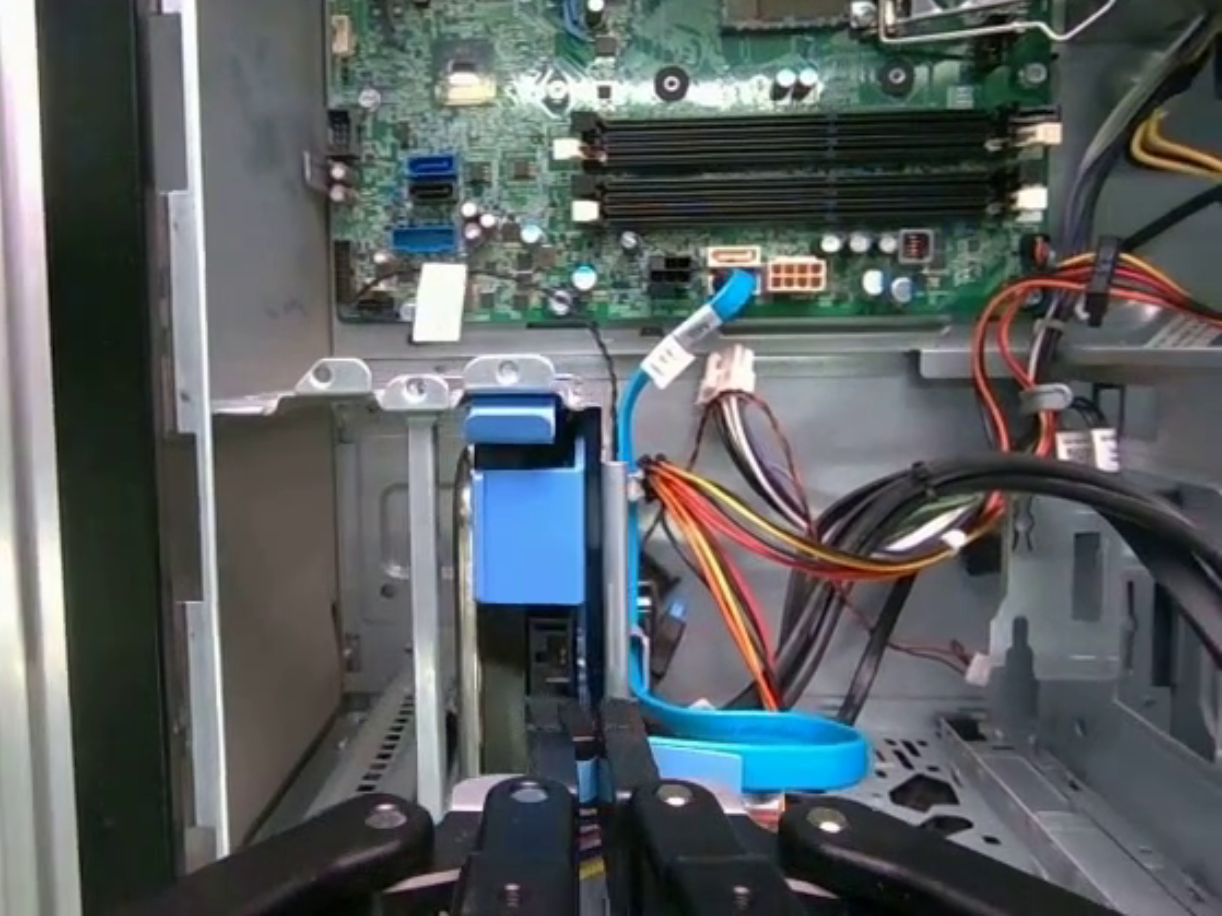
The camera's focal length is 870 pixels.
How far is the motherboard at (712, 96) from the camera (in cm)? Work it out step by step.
Actual span ≈ 24.6 cm
Endpoints: (331, 96), (1052, 96)
Span in pixels = 1052 - 331 = 721 px
Depth = focal length × actual span / span in pixels = 870 × 24.6 / 721 = 29.7 cm
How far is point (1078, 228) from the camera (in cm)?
27.9
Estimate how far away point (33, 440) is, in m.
0.343
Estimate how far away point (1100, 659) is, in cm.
25.4
